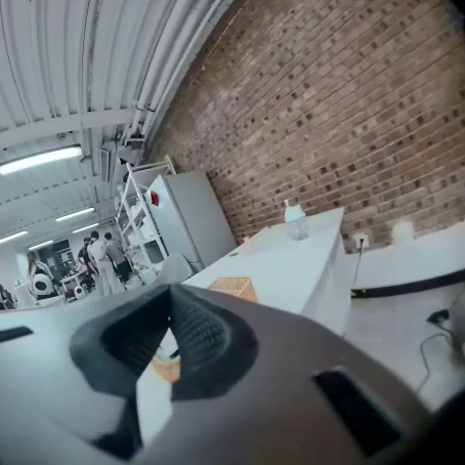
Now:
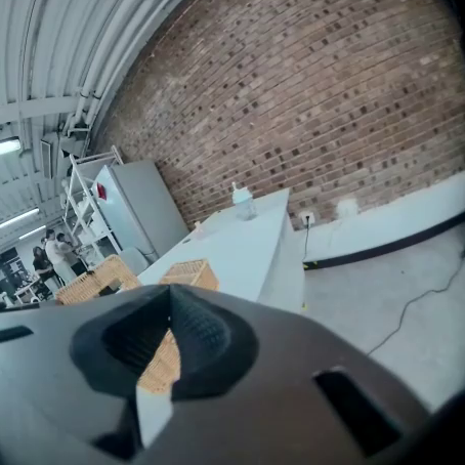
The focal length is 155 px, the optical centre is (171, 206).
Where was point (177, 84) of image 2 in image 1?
[229, 96]
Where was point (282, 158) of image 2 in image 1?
[338, 174]
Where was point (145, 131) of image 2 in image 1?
[198, 142]
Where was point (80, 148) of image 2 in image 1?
[135, 156]
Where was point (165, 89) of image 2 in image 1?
[217, 101]
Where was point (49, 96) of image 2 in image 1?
[107, 109]
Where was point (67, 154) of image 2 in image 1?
[123, 161]
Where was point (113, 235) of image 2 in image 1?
[161, 239]
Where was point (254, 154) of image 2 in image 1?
[309, 168]
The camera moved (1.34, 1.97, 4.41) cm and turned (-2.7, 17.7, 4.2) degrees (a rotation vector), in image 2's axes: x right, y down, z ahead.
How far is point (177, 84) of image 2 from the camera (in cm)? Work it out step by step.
Same point in image 1: (229, 96)
Lens distortion: too large to triangulate
Estimated depth ≈ 115.2 cm
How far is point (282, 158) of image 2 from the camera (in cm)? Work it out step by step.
Same point in image 1: (338, 174)
Lens distortion: too large to triangulate
Estimated depth ≈ 89.8 cm
